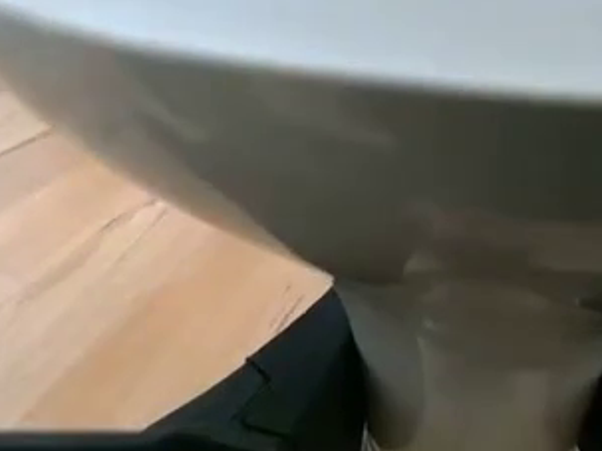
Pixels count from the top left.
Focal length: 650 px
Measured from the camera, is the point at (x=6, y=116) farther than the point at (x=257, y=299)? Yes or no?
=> Yes.
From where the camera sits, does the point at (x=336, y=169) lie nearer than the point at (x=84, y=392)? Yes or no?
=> Yes.
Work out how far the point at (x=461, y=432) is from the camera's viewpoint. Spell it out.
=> Eight centimetres.
